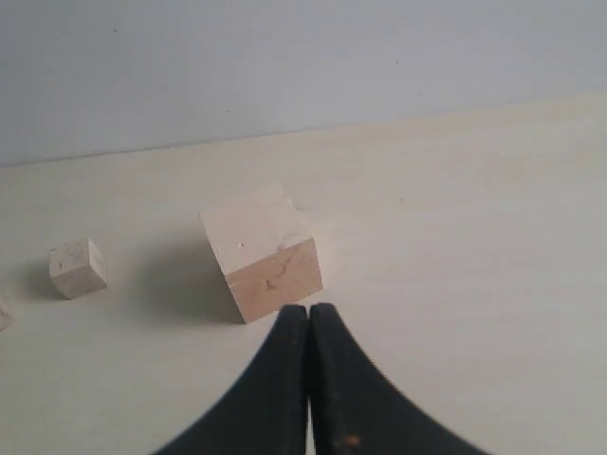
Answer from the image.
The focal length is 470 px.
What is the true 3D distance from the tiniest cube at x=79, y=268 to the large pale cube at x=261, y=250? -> About 19.8cm.
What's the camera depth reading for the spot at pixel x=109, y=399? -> About 40.0cm.
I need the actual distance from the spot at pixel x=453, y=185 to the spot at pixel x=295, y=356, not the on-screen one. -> About 46.1cm.
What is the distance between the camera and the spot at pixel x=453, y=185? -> About 51.6cm.
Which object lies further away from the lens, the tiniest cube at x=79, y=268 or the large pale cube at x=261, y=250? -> The tiniest cube.
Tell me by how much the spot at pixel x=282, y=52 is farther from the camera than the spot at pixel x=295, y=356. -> About 45.1cm.
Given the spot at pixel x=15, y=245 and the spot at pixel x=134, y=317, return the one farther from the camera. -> The spot at pixel x=15, y=245.
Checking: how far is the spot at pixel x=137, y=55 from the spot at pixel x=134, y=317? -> About 29.6cm.
